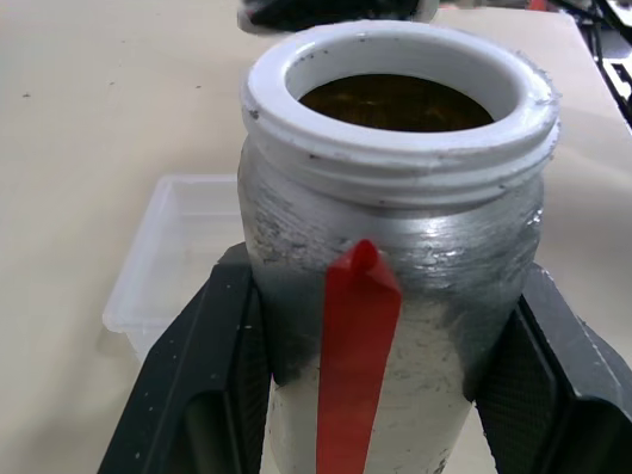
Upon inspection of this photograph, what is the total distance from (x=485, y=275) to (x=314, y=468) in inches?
1.99

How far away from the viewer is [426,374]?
0.218 feet

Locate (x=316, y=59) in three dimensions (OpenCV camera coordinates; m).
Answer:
(0.000, -0.026, 0.068)

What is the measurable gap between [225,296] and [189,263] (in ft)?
0.645

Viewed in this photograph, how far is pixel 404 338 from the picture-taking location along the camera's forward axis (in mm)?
61

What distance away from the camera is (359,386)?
6.8 centimetres

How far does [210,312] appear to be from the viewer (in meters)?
0.069

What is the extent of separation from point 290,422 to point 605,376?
0.050 m

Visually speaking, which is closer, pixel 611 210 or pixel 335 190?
pixel 335 190

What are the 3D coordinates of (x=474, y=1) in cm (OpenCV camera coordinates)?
(9.9, -14.7, 28.3)

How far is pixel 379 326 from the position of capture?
60mm

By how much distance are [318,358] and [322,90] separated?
4.0cm

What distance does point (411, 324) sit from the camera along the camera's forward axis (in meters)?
0.060

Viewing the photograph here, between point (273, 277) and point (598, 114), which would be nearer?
point (273, 277)

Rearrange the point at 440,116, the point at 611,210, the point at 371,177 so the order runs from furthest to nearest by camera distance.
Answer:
the point at 611,210, the point at 440,116, the point at 371,177

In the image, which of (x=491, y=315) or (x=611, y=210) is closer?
(x=491, y=315)

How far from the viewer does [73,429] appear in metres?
0.199

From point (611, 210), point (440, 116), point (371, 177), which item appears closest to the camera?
point (371, 177)

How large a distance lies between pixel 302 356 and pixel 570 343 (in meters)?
0.037

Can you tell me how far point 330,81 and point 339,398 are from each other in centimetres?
4.8

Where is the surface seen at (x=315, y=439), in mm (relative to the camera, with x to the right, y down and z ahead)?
(0, 34, 80)

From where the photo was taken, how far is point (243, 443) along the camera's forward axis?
65 mm

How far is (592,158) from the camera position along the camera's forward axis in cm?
35.8
